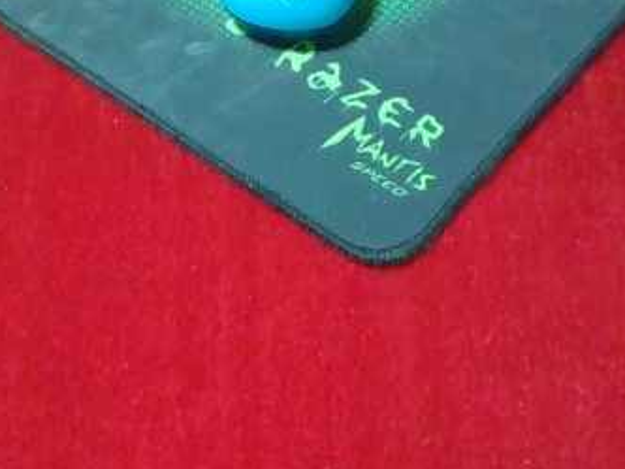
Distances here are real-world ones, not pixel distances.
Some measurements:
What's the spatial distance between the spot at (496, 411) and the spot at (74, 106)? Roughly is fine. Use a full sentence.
The distance from the spot at (496, 411) to the spot at (74, 106) is 19 centimetres.

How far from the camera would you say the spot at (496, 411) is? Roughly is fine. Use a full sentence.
From the viewpoint of this photo, the spot at (496, 411) is 37 centimetres away.

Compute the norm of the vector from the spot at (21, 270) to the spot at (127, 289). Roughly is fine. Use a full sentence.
The estimated distance from the spot at (127, 289) to the spot at (21, 270) is 4 centimetres.

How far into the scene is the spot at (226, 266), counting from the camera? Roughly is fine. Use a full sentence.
The distance between the lens and the spot at (226, 266) is 40 centimetres.

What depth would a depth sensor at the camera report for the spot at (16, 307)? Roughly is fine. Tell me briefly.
The camera depth at the spot at (16, 307) is 39 centimetres.

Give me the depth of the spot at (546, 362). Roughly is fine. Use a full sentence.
The z-distance from the camera to the spot at (546, 362) is 38 centimetres.

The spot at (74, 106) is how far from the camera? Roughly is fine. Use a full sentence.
Relative to the camera, the spot at (74, 106) sits at a depth of 43 centimetres.

